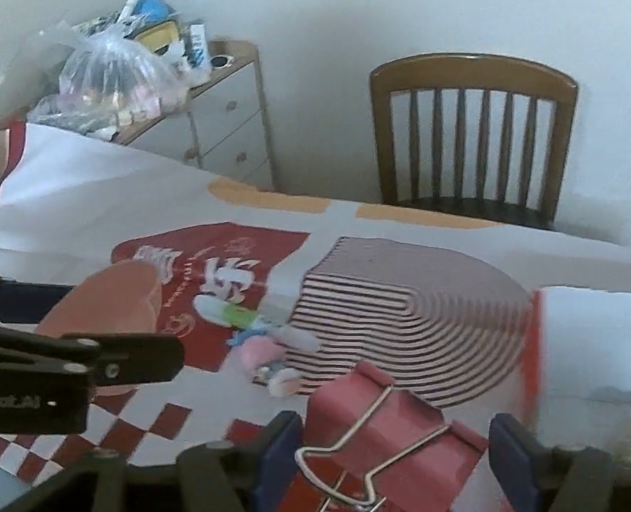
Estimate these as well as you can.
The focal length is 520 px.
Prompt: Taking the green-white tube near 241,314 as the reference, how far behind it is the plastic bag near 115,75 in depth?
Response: around 43.1 cm

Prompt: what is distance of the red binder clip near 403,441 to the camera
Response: around 12.7 cm

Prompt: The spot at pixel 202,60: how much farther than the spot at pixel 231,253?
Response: around 55.2 cm

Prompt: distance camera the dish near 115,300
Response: around 21.5 cm

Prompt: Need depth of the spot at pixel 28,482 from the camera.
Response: around 36.1 cm

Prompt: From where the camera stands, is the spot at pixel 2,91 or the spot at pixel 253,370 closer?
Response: the spot at pixel 253,370

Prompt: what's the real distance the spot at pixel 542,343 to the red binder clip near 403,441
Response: around 18.9 cm

